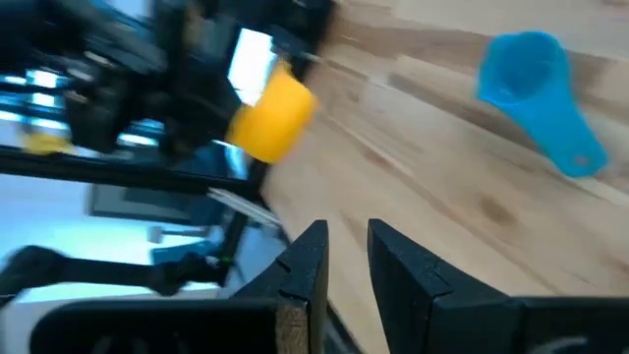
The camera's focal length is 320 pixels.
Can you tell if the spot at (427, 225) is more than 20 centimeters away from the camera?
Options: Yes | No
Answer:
Yes
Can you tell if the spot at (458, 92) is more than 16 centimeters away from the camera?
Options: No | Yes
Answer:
Yes
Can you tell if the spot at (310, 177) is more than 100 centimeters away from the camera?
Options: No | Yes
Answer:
No
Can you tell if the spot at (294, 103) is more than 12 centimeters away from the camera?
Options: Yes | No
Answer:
Yes
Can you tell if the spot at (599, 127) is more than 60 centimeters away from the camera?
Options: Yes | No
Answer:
No
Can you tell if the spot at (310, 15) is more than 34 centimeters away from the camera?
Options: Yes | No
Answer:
Yes
